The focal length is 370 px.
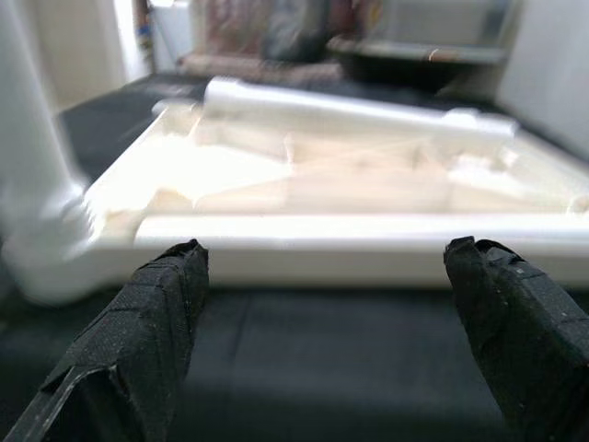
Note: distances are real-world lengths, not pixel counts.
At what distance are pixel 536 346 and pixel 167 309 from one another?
2.81 inches

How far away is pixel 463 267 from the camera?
93 mm

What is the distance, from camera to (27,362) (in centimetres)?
20.8

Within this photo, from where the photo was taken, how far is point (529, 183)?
44.1 cm

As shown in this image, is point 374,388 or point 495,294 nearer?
point 495,294

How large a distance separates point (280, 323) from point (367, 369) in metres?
0.06

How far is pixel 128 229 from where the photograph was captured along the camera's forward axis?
249 mm

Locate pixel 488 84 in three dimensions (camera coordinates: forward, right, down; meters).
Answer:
(0.897, 0.467, -0.317)

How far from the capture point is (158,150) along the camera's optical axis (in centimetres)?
40.3

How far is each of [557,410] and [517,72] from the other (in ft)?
3.19

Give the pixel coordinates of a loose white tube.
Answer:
[349, 109]

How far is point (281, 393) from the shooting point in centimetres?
19.7

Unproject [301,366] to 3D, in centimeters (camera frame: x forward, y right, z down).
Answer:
(21.1, 0.4, 8.5)

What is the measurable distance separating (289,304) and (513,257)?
182 mm

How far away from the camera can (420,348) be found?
0.746ft

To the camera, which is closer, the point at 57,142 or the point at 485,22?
the point at 57,142

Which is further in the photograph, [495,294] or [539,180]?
[539,180]

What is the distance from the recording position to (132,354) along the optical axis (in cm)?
6.3
